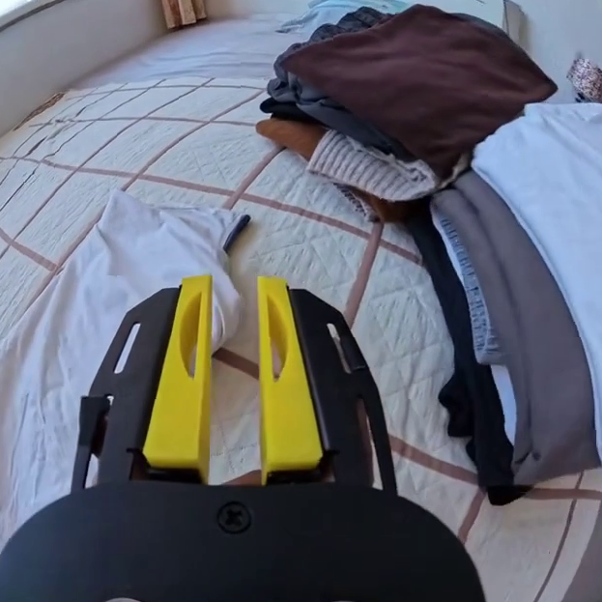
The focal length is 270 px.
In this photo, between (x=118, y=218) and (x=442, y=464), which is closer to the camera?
(x=442, y=464)

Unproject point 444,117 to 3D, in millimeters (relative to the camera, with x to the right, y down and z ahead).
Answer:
(141, -165, 203)

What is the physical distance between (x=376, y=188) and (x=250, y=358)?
231mm

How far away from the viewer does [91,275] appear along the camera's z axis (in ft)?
0.928

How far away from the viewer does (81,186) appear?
1.235ft

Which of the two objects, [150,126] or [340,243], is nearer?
[340,243]

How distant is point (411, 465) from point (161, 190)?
1.582 feet

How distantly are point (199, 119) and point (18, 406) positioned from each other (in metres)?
0.619

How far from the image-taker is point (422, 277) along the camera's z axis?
31.9 centimetres

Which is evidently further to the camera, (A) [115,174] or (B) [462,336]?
(A) [115,174]

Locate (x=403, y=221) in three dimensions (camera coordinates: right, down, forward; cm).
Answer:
(14.2, -10.6, 35.3)

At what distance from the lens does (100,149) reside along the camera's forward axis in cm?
44.1

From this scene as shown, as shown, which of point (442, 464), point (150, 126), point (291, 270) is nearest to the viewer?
point (442, 464)

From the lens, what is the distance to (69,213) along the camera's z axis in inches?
13.50

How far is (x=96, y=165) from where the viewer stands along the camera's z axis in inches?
16.08

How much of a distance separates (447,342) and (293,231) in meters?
0.224

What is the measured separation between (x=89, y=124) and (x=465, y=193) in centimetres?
89.5

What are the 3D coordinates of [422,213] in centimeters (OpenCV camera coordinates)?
(15.6, -10.9, 31.9)

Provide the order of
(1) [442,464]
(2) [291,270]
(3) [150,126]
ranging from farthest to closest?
(3) [150,126], (2) [291,270], (1) [442,464]

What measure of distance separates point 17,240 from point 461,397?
0.714m

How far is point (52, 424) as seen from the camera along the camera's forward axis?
18.3 centimetres

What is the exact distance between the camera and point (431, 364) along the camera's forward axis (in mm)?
270

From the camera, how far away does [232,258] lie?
0.310m
